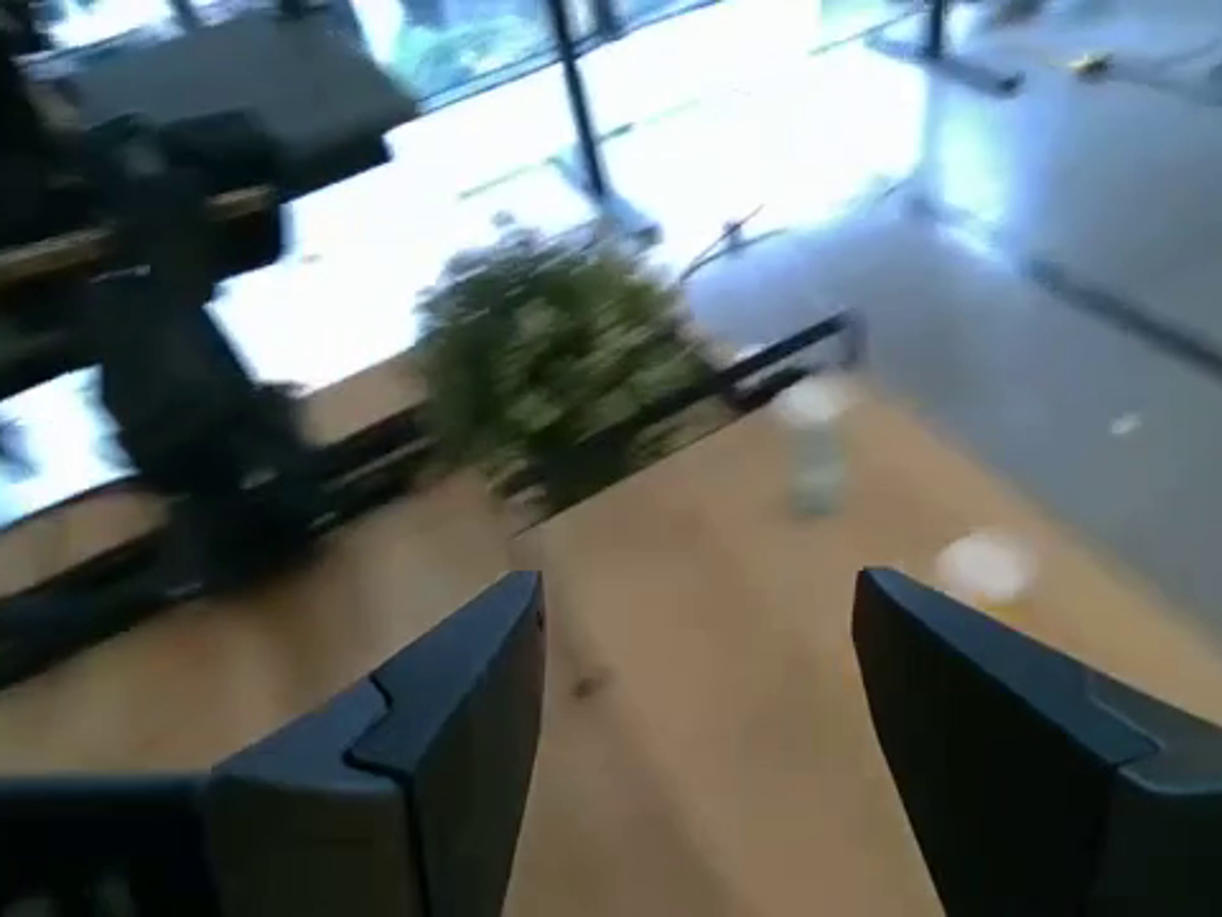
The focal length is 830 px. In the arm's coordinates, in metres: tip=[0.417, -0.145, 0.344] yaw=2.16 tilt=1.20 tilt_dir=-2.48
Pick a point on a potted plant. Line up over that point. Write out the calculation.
Potted plant: pixel (556, 345)
Going straight down, the gripper lands: below the picture
Gap right in the picture ≈ -0.084 m
Gap up in the picture ≈ 0.304 m
Picture right, in the arm's axes = (cos(yaw), sin(yaw)) = (cos(2.16), sin(2.16)) = (-0.556, 0.831)
Picture up, in the arm's axes = (-sin(yaw), cos(yaw)) = (-0.831, -0.556)
Move = gap right · picture right + gap up · picture up = -0.084 · (-0.556, 0.831) + 0.304 · (-0.831, -0.556) = (-0.206, -0.239) m
New position = tip + move = (0.417, -0.145) + (-0.206, -0.239) = (0.211, -0.384) m
Length of the move = √((-0.206)² + (-0.239)²) = 0.316 m
Lined up before the move (within 0.02 m)? 0.316 ≥ 0.02, so no
